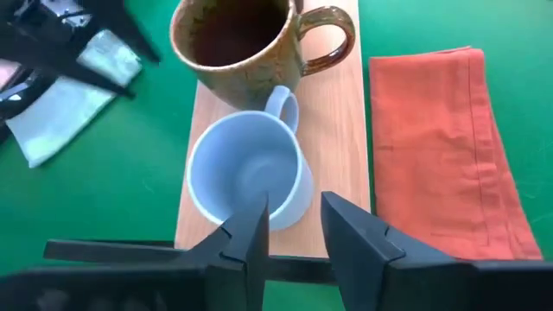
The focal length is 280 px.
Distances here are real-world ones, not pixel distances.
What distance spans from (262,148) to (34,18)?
457mm

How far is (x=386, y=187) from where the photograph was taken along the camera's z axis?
29.0 centimetres

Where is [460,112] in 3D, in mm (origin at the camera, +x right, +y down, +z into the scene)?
(192, -45, 291)

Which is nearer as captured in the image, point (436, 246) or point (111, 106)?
point (436, 246)

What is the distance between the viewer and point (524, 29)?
31.5cm

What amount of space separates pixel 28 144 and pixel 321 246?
1.603 feet

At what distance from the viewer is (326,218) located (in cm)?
10.0

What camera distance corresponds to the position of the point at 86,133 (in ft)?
1.399

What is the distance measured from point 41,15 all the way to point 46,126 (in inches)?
6.99

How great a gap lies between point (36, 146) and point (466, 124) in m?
0.595

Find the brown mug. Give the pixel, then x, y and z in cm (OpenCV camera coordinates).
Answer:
(242, 43), at (-3.3, -11.0, 27.3)

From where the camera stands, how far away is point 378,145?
0.304 metres

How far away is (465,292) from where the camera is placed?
0.133 ft

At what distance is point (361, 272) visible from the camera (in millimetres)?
73

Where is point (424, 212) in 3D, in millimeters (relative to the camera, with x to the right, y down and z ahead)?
(146, 56, 274)

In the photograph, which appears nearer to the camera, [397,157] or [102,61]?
[397,157]

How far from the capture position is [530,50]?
12.08 inches

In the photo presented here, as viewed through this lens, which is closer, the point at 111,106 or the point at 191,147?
the point at 191,147
